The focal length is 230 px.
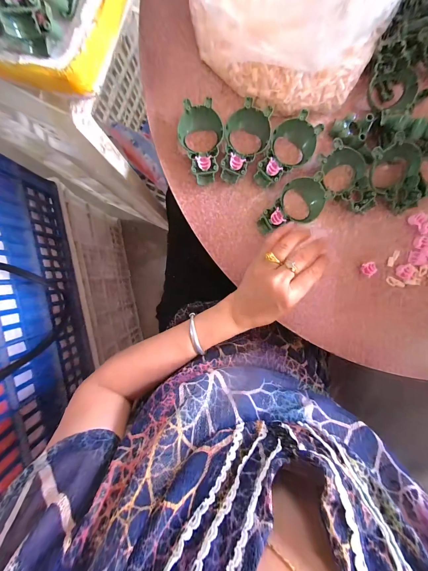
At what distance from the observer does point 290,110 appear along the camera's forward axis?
1.015 ft

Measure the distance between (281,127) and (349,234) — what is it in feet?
0.57

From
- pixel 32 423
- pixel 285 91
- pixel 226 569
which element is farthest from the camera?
pixel 32 423

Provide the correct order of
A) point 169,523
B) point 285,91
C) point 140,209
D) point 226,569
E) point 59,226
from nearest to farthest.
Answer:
point 226,569 < point 169,523 < point 285,91 < point 59,226 < point 140,209

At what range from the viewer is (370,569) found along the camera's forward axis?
0.13 meters

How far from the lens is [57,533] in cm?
15.4

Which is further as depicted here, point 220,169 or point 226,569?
point 220,169

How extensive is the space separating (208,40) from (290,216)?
0.819ft

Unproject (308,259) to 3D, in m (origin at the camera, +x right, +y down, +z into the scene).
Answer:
(0.109, -0.030, 0.263)

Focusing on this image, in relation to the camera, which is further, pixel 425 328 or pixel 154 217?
pixel 154 217

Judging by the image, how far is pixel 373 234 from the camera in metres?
0.33

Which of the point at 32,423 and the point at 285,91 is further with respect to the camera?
the point at 32,423

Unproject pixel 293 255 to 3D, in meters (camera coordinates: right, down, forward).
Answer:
(0.093, -0.034, 0.265)

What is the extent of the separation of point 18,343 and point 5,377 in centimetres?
6.8

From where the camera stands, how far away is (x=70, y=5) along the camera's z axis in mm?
194

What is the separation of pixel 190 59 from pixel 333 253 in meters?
0.34

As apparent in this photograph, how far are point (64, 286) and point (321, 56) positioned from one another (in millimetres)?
690

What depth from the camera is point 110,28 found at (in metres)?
0.21

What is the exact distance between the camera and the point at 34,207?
0.56 metres

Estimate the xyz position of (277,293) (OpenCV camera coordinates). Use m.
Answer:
(0.071, 0.009, 0.257)

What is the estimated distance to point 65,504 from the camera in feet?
0.54

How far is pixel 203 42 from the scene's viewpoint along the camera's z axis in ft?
0.99

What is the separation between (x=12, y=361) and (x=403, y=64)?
772mm
